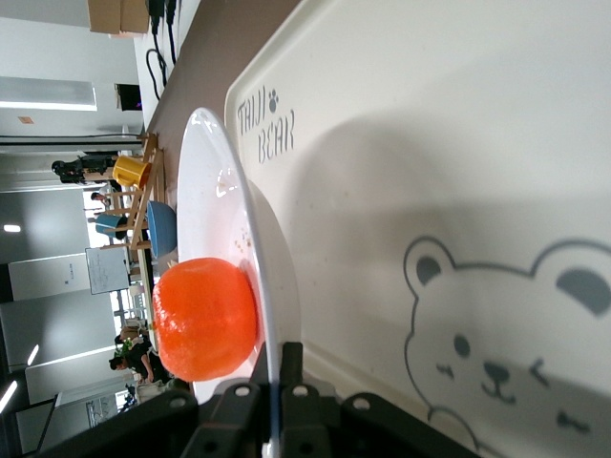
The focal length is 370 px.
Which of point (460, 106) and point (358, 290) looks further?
point (358, 290)

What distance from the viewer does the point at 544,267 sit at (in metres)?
0.133

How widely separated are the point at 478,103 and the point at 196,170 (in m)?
0.179

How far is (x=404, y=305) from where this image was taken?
0.659 feet

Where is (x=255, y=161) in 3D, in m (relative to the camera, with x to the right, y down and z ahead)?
(-0.052, -0.068, 0.366)

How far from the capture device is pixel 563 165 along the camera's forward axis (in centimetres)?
12.4

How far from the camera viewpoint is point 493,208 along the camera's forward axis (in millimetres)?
149

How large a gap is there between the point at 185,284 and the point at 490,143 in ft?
0.518

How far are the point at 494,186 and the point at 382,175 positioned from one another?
6.7 centimetres

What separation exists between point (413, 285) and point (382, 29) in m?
0.135

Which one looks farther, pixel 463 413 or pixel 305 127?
pixel 305 127

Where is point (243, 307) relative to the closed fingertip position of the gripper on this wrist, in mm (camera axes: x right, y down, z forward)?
(-24, -18, 37)

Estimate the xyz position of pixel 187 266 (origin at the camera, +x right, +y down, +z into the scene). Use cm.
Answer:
(-6.6, 2.0, 20.3)

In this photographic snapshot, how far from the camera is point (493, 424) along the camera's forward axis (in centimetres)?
16.1

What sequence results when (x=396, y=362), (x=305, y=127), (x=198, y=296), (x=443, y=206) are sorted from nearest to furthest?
(x=443, y=206), (x=198, y=296), (x=396, y=362), (x=305, y=127)

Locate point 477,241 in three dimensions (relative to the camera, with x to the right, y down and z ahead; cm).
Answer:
(7.2, 0.5, 15.7)

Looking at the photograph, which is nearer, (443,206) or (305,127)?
(443,206)

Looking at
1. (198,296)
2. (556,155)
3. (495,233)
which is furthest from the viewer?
(198,296)

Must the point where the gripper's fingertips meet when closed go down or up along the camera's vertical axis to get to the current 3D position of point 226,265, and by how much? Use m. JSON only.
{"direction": "up", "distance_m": 0.040}

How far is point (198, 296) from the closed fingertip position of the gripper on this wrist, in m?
0.060

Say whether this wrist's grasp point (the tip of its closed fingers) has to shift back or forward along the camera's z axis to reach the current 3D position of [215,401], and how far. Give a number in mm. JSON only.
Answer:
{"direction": "back", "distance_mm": 44}

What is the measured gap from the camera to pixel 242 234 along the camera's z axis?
0.768 ft

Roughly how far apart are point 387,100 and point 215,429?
0.556ft

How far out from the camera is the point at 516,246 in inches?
5.60

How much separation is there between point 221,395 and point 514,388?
11.7cm

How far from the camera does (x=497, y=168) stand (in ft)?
0.475

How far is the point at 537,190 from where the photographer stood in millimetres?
133
